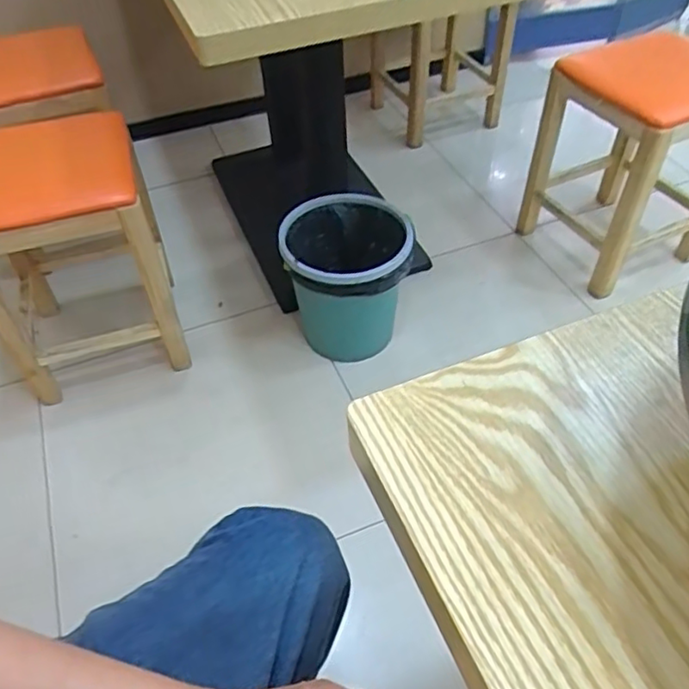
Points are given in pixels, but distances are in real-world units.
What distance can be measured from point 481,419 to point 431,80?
2319 mm

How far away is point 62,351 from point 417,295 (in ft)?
2.912

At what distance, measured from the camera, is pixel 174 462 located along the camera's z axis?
1186mm

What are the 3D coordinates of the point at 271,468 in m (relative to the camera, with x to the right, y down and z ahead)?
(-0.138, 0.234, 1.173)

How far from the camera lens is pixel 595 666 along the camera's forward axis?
25.4 centimetres

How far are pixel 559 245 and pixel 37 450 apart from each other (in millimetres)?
1401

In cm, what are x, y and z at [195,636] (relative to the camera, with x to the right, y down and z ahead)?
(-11.2, 22.0, 46.7)

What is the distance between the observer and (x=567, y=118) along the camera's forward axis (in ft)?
4.760

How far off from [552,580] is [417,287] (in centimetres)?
141.5

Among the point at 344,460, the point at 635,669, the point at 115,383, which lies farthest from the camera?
the point at 115,383

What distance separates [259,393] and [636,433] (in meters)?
1.005

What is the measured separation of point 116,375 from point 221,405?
24.5cm

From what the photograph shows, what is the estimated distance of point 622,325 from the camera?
384 millimetres

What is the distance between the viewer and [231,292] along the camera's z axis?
61.99 inches

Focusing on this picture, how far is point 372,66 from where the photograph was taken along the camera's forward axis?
7.228 feet

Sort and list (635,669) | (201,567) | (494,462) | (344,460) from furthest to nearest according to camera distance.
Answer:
(344,460), (201,567), (494,462), (635,669)

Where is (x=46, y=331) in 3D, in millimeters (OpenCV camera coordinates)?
(-679, -30, 1411)

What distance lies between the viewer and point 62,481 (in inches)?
45.84

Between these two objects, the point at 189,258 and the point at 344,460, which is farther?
the point at 189,258

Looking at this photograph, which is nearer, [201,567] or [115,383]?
[201,567]

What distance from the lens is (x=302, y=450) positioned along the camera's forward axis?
119.0cm

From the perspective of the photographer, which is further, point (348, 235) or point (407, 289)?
point (407, 289)

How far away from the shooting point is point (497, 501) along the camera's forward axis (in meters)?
0.307
